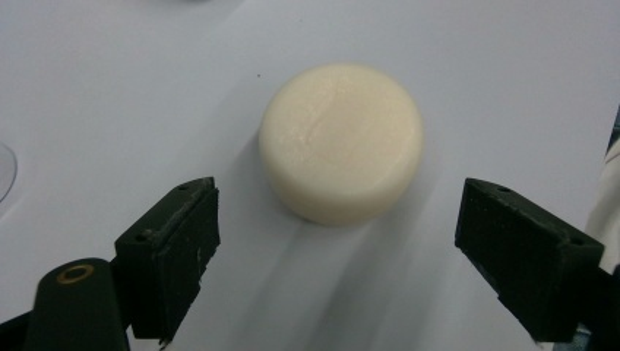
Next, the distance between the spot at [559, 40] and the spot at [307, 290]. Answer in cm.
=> 19.7 centimetres.
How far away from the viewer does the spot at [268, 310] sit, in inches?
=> 5.3 inches.
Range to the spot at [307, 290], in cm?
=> 13.6 centimetres.
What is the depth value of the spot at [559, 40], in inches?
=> 7.1 inches.
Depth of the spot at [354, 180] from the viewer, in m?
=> 0.112 metres.
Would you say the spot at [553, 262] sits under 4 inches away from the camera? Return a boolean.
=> True
